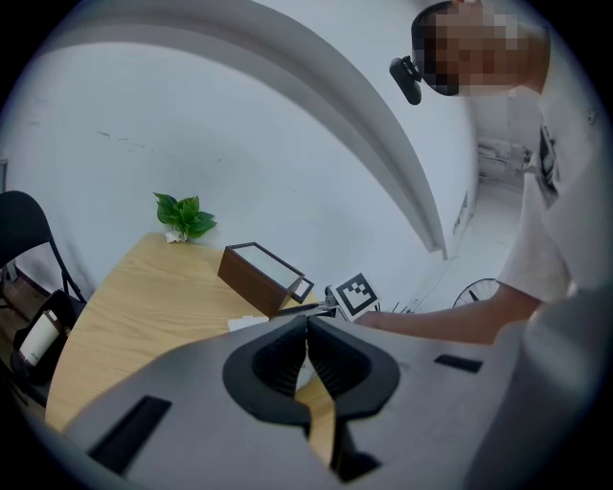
the spot at (401, 214) depth value: 35.7 inches
the spot at (253, 124) observed depth: 14.7 inches
the spot at (238, 137) distance from lens: 14.7 inches
distance from the spot at (243, 225) to the spot at (238, 137): 12.0 inches
measured depth of the spot at (238, 119): 13.6 inches
distance from camera to the spot at (249, 181): 17.8 inches
lens-to-spot at (243, 225) distance: 20.0 inches
the spot at (415, 360) camera distance: 1.6 inches
